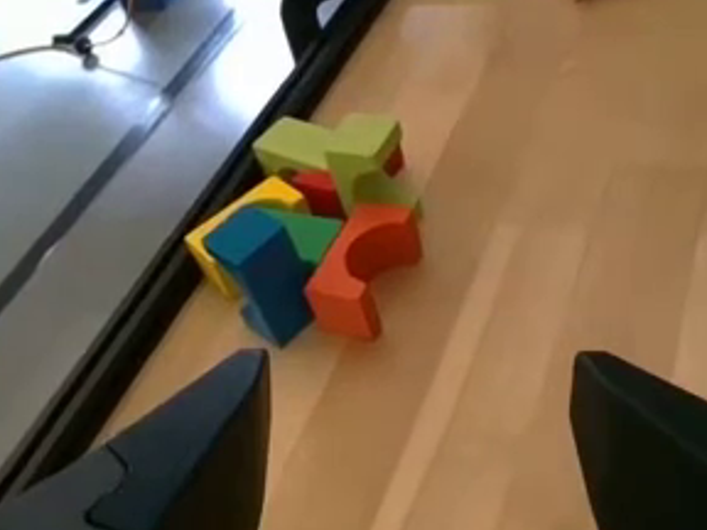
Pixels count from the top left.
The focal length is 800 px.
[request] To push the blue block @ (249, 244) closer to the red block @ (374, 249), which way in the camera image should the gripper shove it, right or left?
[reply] right
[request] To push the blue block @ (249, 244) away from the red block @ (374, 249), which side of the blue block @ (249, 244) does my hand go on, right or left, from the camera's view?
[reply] right
